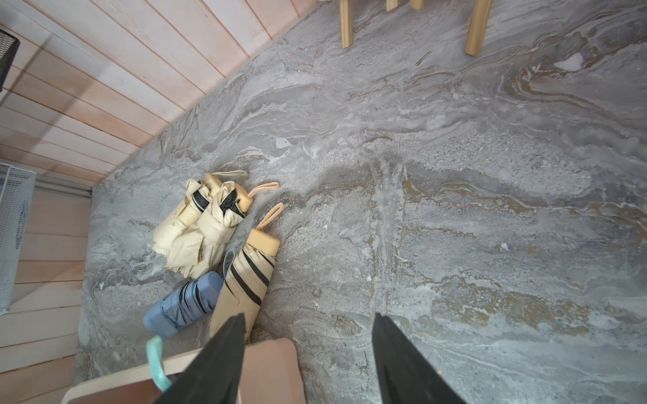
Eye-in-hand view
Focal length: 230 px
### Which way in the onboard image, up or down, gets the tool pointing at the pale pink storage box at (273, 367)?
down

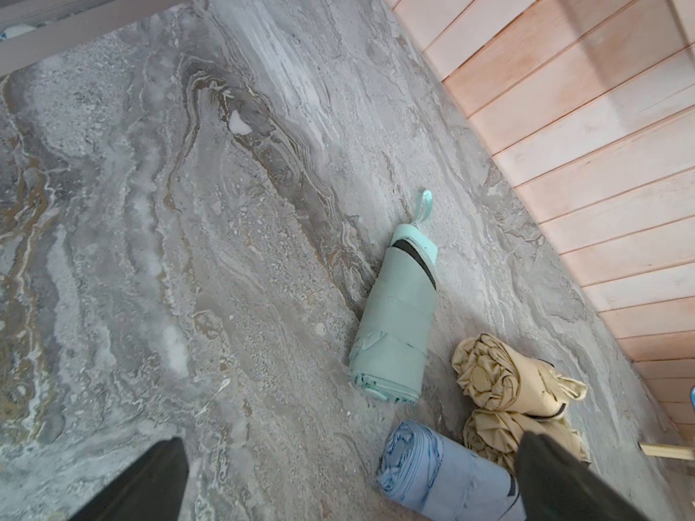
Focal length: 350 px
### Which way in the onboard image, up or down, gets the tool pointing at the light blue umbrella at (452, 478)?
down

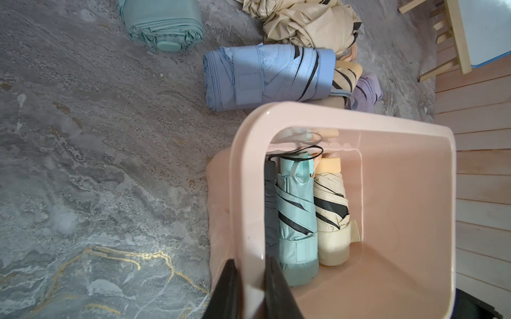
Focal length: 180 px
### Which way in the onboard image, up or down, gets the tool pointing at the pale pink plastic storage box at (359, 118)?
up

